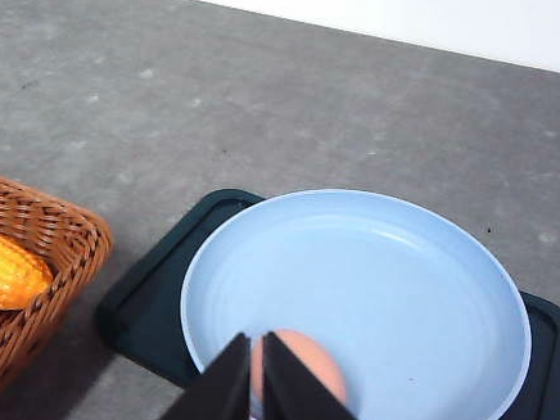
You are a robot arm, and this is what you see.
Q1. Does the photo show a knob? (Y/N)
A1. N

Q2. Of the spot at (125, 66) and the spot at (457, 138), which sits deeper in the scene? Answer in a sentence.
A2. Checking the spot at (125, 66) against the spot at (457, 138), the farther from the camera turns out to be the spot at (125, 66).

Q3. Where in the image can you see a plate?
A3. (448, 290)

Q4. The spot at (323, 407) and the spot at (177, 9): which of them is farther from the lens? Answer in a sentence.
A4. Between the spot at (323, 407) and the spot at (177, 9), the one lying at greater depth is the spot at (177, 9).

